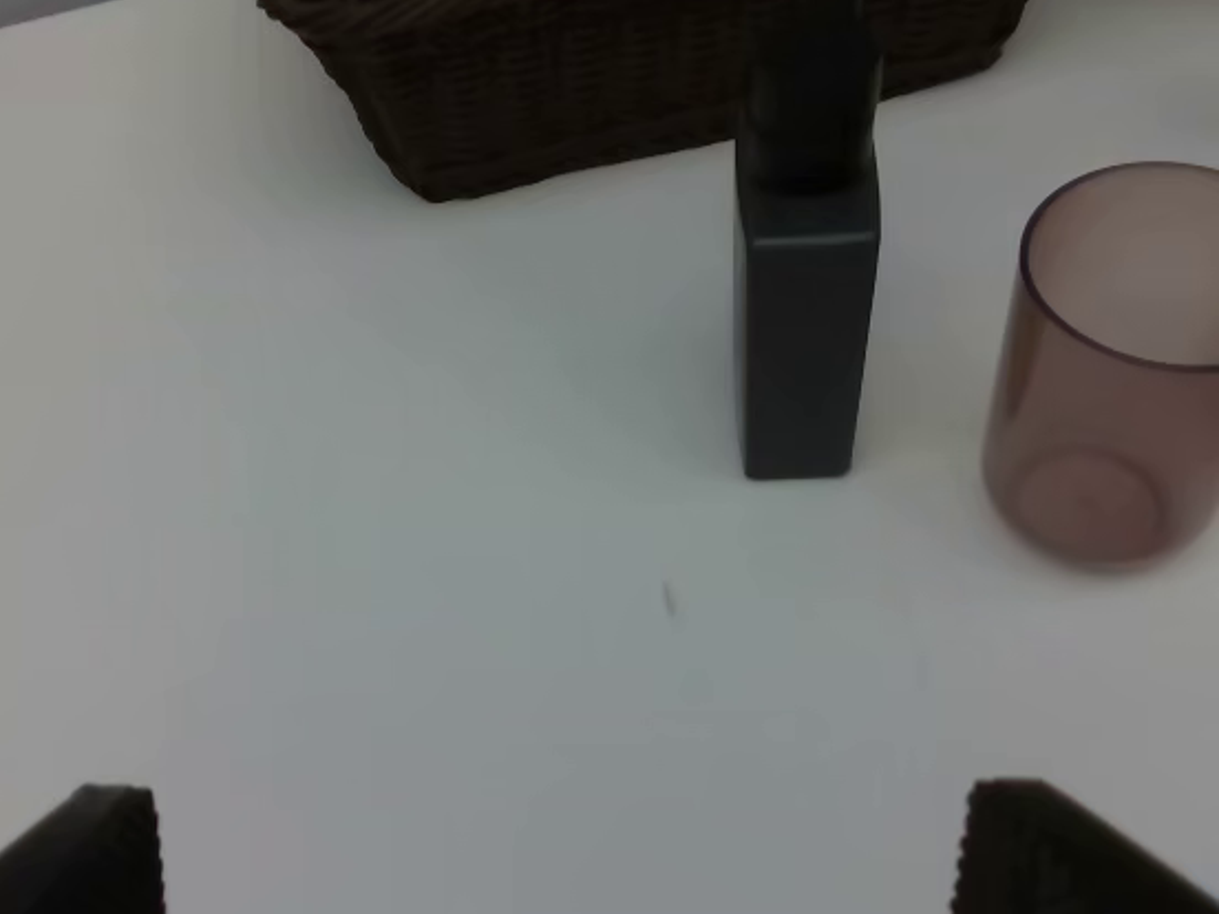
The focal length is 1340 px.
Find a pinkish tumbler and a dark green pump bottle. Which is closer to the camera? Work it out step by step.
Pinkish tumbler: at (1109, 372), depth ≈ 31.6 cm
Dark green pump bottle: at (811, 294), depth ≈ 35.6 cm
Compare the depths: 31.6 < 35.6
Closer to the camera: pinkish tumbler
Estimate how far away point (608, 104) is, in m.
0.492
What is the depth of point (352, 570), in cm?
42.4
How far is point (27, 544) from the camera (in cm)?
44.3
